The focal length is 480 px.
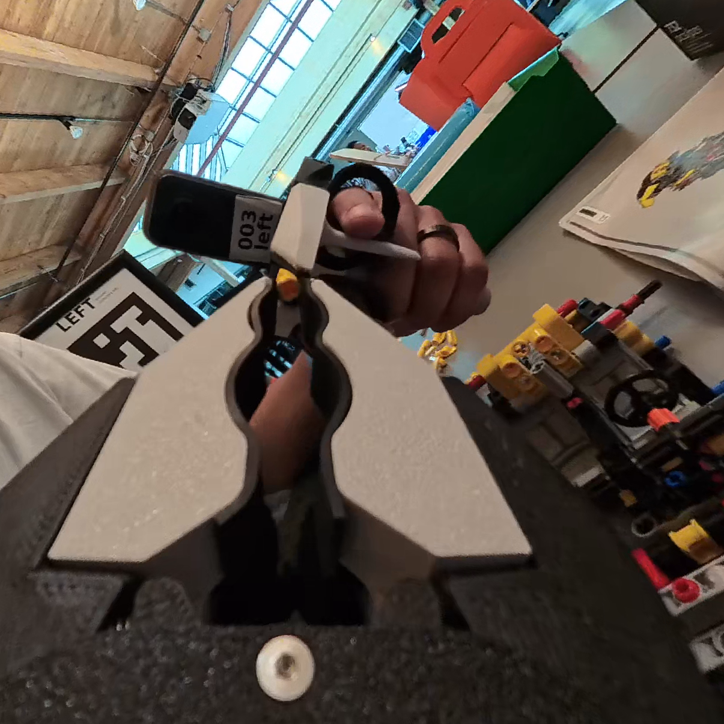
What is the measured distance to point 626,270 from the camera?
327mm

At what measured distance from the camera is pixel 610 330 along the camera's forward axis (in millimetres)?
205

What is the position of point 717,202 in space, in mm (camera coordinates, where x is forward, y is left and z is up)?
(274, -178, 85)

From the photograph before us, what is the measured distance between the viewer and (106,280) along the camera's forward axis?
2.536 feet

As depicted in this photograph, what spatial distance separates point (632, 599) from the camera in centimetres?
6.7

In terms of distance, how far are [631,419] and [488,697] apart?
16.1cm

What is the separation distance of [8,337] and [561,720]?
0.527 meters

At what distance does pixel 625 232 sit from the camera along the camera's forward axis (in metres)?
0.351

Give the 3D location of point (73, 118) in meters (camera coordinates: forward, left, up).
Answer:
(4.101, 2.766, 2.339)

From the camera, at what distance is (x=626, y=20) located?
2.831 ft

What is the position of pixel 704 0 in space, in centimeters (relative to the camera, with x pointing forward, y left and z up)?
(40.6, -26.2, 28.7)

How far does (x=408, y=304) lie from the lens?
24.2 centimetres

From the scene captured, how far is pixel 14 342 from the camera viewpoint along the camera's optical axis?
0.427 metres

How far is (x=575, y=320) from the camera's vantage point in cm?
26.1
